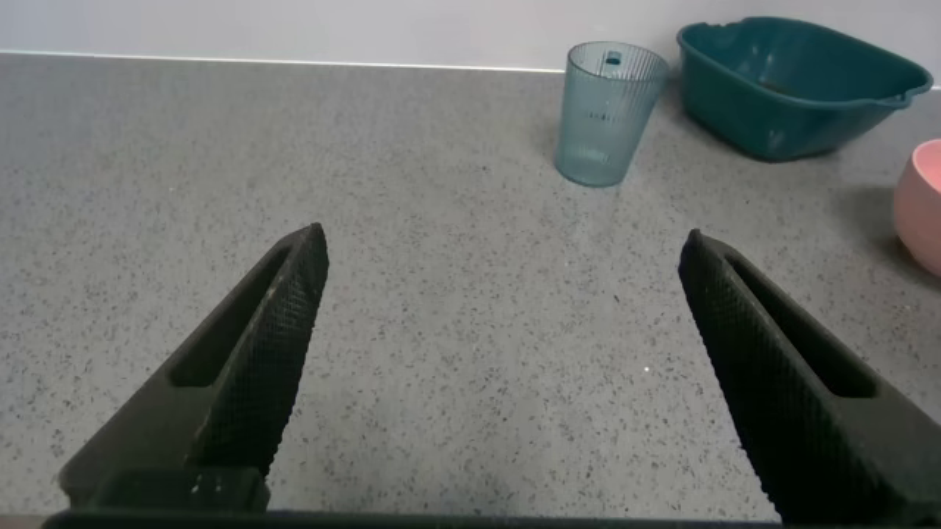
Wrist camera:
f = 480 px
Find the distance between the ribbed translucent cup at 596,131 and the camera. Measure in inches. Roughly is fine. 16in.
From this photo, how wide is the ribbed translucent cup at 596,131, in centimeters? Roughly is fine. 7cm.
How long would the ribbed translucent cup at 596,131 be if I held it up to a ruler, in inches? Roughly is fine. 5in.
